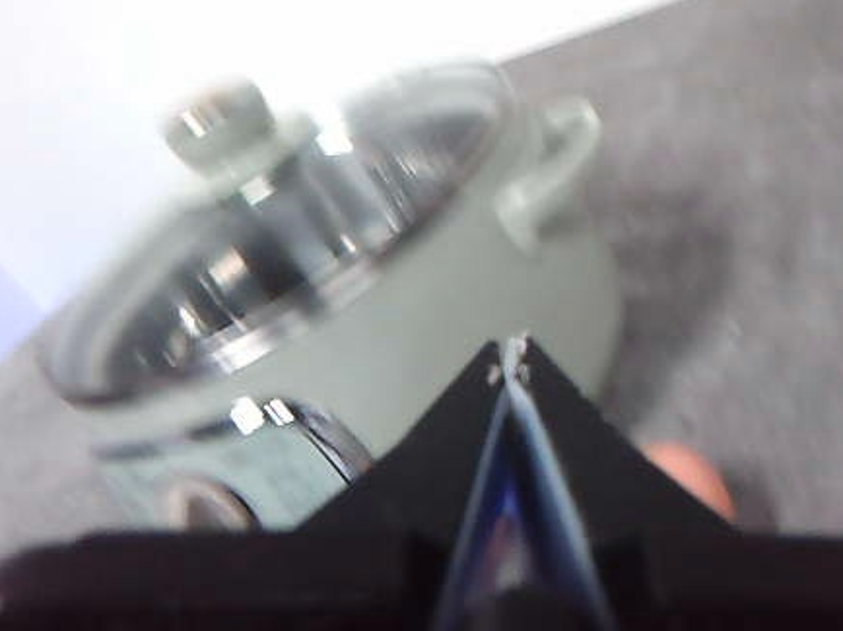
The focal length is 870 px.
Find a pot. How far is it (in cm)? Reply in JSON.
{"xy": [286, 321], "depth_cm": 30.0}
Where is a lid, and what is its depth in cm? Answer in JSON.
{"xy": [216, 303], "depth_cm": 48.0}
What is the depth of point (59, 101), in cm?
118.7
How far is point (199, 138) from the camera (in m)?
0.364
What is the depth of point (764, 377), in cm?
36.9
